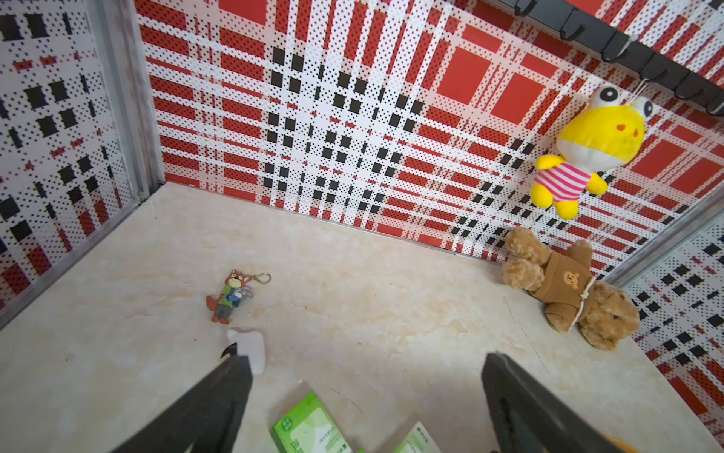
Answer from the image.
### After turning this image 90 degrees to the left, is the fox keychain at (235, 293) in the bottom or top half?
bottom

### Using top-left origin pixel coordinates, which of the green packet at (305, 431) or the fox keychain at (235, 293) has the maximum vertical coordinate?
the green packet

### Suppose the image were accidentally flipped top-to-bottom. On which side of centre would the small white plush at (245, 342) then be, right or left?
left

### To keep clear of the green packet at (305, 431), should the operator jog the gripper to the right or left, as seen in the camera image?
right

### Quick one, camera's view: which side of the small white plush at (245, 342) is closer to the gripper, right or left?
right

